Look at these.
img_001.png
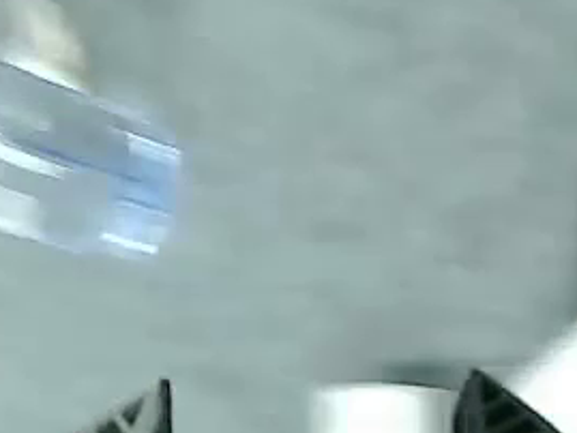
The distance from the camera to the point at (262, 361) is 12.8 in.
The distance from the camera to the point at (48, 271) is 17.2 in.
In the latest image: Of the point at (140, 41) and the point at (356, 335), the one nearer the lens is the point at (356, 335).
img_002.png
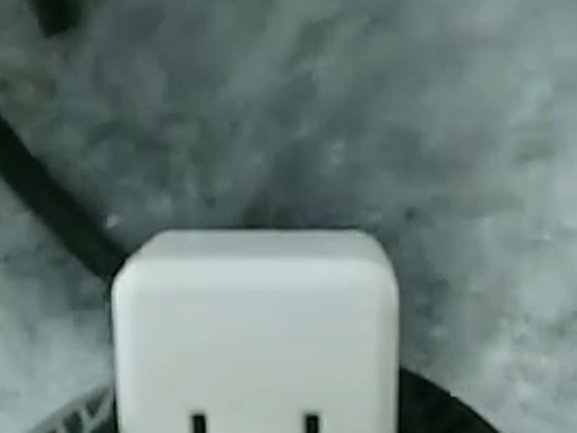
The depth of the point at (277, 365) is 4.2 in.
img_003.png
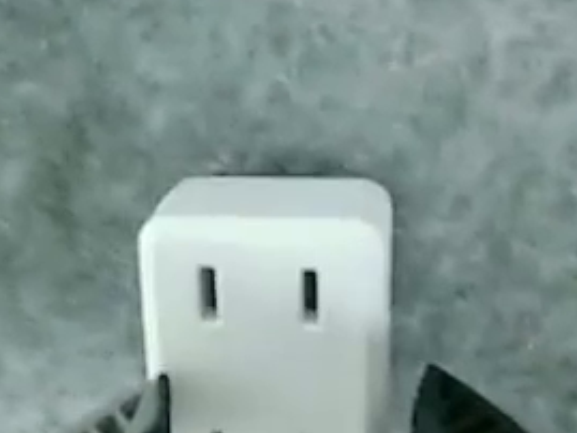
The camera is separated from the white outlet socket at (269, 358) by 4.9 in.
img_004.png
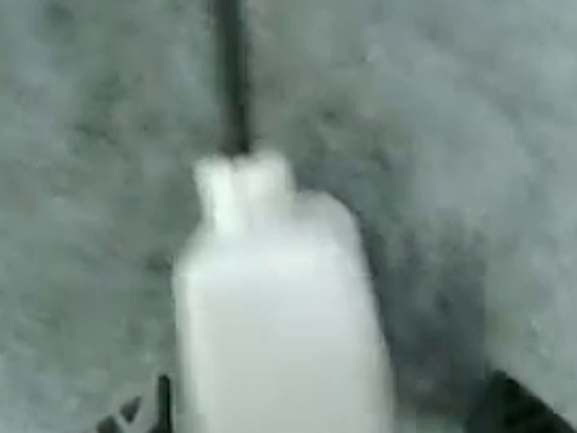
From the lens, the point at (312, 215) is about 4.7 in away.
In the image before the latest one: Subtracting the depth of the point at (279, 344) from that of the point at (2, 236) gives 0.9 in.
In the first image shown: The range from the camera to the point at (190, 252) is 14.1 in.
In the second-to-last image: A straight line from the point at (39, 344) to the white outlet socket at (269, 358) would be 1.8 in long.
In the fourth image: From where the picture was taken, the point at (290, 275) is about 4.6 in away.
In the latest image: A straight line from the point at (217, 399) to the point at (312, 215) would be 1.0 in long.
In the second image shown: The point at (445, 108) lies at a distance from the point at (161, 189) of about 1.6 in.
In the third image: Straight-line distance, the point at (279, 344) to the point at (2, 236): 2.0 in.
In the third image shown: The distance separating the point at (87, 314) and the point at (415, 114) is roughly 2.3 in.
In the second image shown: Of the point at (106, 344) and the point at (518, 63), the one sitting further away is the point at (106, 344).
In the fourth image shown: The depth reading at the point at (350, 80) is 4.9 in.
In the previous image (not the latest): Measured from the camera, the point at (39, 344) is 6.0 in away.
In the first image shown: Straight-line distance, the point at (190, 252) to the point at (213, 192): 1.0 in.
